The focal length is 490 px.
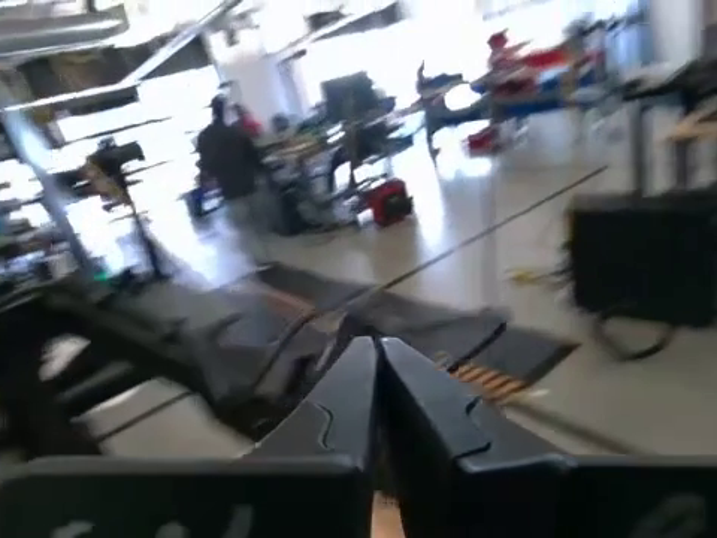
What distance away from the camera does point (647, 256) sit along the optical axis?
2.185 meters

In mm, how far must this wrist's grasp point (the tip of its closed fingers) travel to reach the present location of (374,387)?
31

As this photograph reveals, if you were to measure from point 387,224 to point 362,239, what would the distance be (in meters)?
0.348

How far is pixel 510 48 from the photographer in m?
4.872

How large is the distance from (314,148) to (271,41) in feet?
3.981

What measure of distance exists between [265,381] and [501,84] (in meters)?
5.223

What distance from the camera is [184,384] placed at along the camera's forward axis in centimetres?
40.3

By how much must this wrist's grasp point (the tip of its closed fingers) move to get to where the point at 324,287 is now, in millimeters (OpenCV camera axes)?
(-263, 121, 3529)

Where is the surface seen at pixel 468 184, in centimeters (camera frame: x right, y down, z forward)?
(116.7, -90.5, 526.8)

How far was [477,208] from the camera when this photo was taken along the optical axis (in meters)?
4.554

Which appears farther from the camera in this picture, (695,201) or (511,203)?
(511,203)

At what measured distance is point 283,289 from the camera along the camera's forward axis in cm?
379.5

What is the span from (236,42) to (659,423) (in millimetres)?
4965

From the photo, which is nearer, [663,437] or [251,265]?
[663,437]

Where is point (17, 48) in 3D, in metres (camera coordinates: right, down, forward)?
(-2.801, -1.809, 3.810)

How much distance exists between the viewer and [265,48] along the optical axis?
5.070 metres

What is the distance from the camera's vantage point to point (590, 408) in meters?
1.902

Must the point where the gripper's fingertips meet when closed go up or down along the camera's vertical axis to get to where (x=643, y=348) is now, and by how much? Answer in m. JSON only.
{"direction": "down", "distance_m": 0.327}

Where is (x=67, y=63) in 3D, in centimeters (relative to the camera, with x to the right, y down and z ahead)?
(-274.1, -193.8, 440.9)

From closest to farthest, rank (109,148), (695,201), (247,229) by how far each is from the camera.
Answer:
(109,148)
(695,201)
(247,229)

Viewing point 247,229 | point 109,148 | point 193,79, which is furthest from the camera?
point 247,229

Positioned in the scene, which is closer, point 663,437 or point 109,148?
point 109,148

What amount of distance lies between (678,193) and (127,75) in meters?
4.710

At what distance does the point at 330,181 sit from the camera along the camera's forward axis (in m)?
5.167

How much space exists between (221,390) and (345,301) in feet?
9.623

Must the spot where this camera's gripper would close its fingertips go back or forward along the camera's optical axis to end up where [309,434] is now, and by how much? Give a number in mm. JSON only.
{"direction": "back", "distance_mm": 47}

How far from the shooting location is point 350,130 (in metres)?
4.617
